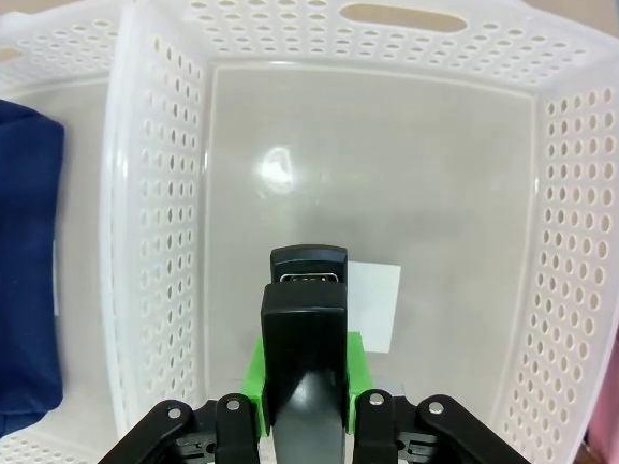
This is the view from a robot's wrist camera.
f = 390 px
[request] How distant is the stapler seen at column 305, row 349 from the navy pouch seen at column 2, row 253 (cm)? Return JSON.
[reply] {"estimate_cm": 17.9}
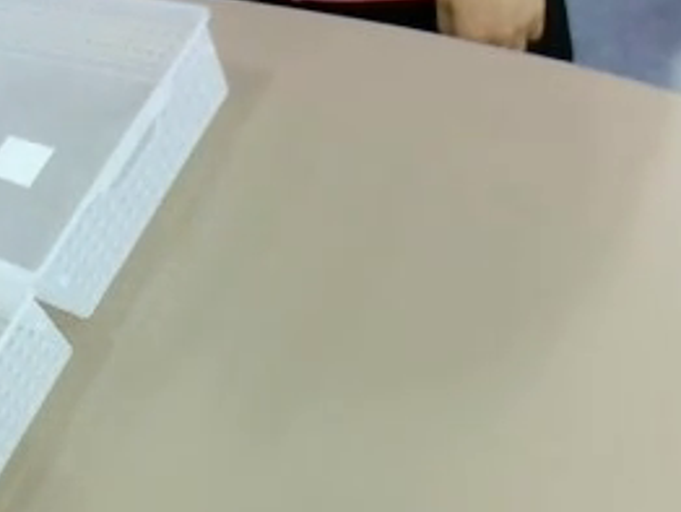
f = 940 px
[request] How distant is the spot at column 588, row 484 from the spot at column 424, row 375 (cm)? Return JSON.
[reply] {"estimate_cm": 10.7}
